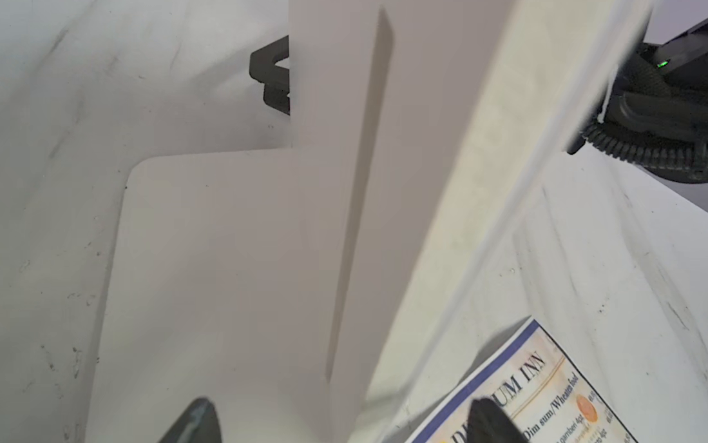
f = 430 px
**Question:** Is distance camera to pixel (x=451, y=416) smaller than 0.5 m?
**Answer:** yes

**Question:** Between pixel (x=147, y=429) and pixel (x=221, y=223), which is further from where the shot was taken?
**Answer:** pixel (x=221, y=223)

**Question:** In the actual world, pixel (x=451, y=416) is how far from pixel (x=243, y=314)?
**Answer:** about 0.115 m

**Question:** distance from pixel (x=221, y=223) to pixel (x=122, y=441)?
**Answer:** about 0.105 m

**Question:** How far back from pixel (x=122, y=441) is pixel (x=243, y=314) along the optical axis?
**Answer:** about 0.045 m

**Question:** What depth would a depth sensor at the camera report for pixel (x=21, y=187)?
**Answer:** about 0.214 m

**Question:** I'd like the distance from the camera to pixel (x=186, y=260).
**Answer:** about 0.224 m

